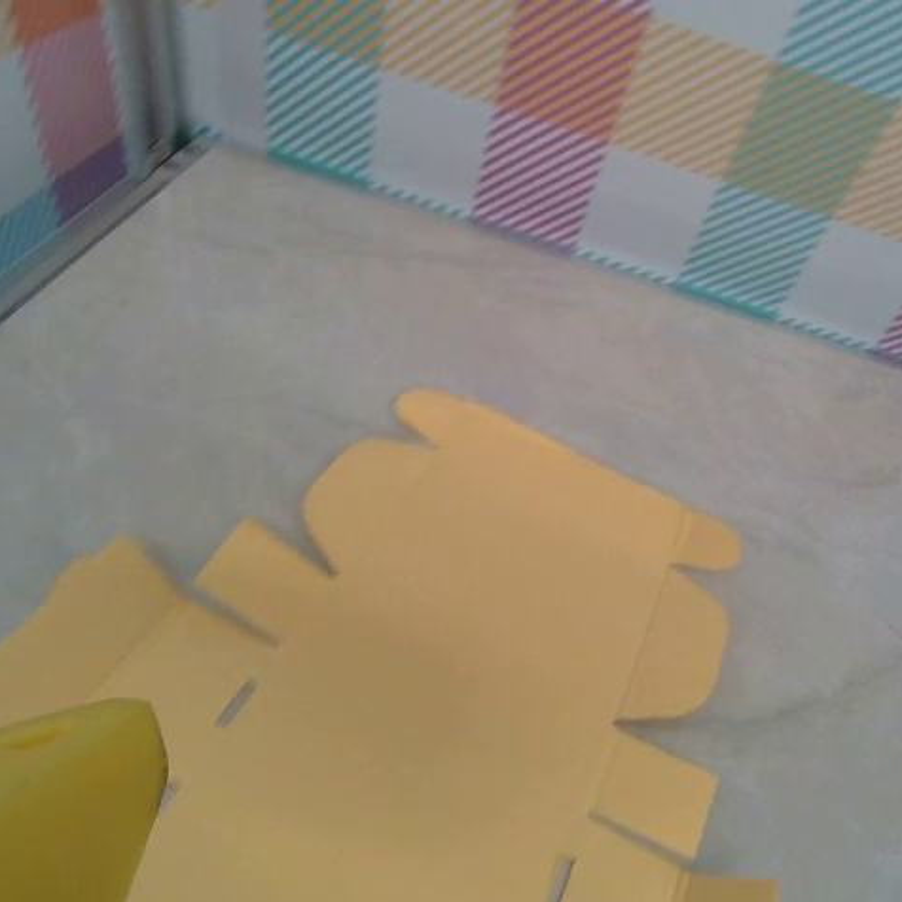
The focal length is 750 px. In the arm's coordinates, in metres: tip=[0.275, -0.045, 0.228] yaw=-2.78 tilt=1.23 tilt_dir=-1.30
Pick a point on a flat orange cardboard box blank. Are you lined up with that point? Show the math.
Flat orange cardboard box blank: at (486, 647)
Spot straight below the gripper: below the image
Offset right in the image ≈ 0.037 m
Offset up in the image ≈ 0.134 m
Image right, in the arm's axes = (cos(yaw), sin(yaw)) = (cos(-2.78), sin(-2.78)) = (-0.935, -0.354)
Image up, in the arm's axes = (-sin(yaw), cos(yaw)) = (0.354, -0.935)
Move = offset right × image right + offset up × image up = 0.037 × (-0.935, -0.354) + 0.134 × (0.354, -0.935) = (0.013, -0.138) m
Target = tip + move = (0.275, -0.045) + (0.013, -0.138) = (0.288, -0.183) m
Length of the move = √(0.013² + (-0.138)²) = 0.139 m
Lined up (within 0.02 m)? 0.139 ≥ 0.02, so no
